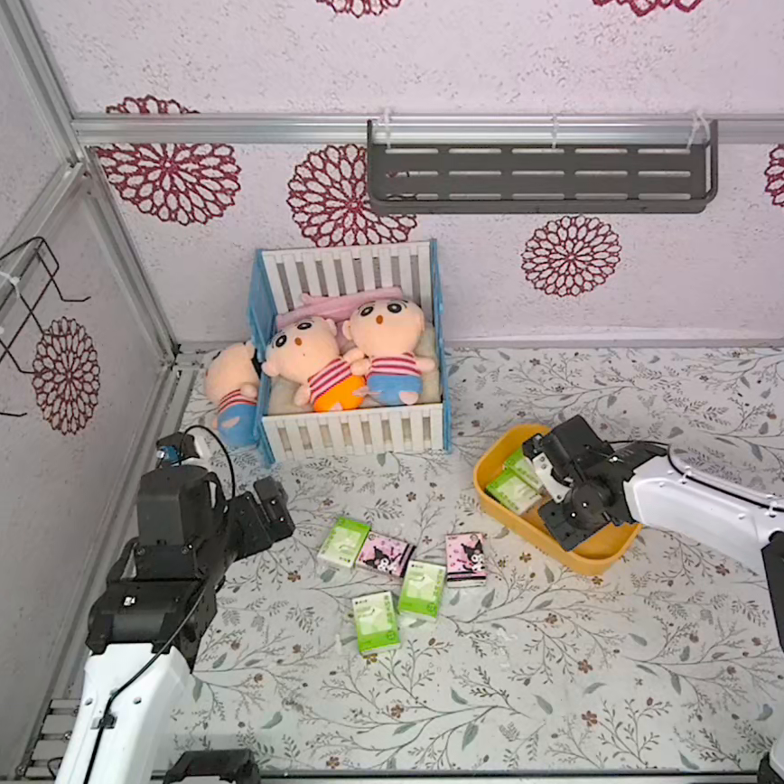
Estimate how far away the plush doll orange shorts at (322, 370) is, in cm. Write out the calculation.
Actual size: about 17.0 cm
Opposite edges: (283, 331), (361, 408)
Size in pixels = sqrt((361 - 283)^2 + (408 - 331)^2) = 110 px
Focal length: about 670 px
Depth = focal length * actual size / size in pixels = 670 * 17.0 / 110 = 103.5 cm
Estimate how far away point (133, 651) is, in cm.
50.3
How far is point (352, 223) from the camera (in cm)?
110.0
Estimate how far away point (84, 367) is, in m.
1.023
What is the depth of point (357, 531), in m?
0.963
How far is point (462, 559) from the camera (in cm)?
94.1
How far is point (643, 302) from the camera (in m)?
1.232
